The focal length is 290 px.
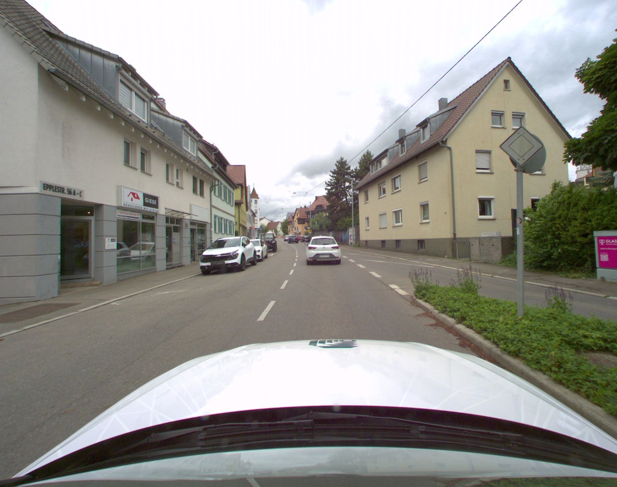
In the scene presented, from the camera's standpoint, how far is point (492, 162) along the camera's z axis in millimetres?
17004

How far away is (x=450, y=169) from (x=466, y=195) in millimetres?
1824

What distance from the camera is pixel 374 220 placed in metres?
28.9

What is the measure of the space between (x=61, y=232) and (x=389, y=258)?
1610 centimetres

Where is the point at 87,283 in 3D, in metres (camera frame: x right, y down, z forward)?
(-7.53, 1.34, 10.58)

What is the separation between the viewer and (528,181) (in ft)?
56.7

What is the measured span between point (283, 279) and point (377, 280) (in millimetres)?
3126

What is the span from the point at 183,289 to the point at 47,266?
351 centimetres

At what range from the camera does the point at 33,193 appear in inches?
330

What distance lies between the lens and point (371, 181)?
28154 millimetres

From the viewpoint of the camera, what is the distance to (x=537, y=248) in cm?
1034

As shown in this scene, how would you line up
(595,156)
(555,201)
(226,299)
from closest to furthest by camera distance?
(226,299) → (595,156) → (555,201)

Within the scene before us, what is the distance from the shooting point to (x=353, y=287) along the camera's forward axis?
816cm

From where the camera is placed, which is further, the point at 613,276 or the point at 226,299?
the point at 613,276

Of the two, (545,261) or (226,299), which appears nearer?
(226,299)

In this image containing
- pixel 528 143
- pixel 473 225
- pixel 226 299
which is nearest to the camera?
pixel 528 143

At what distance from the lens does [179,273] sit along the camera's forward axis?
14.2m

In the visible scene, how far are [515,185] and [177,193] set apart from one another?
2032 centimetres

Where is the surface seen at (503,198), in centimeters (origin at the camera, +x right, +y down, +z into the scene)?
(1213, -275, 1706)

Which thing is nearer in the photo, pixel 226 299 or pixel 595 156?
pixel 226 299

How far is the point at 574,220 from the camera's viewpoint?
30.2ft

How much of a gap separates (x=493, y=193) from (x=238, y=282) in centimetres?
1595

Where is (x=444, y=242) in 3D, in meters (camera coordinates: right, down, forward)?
(8.33, -0.04, 17.16)
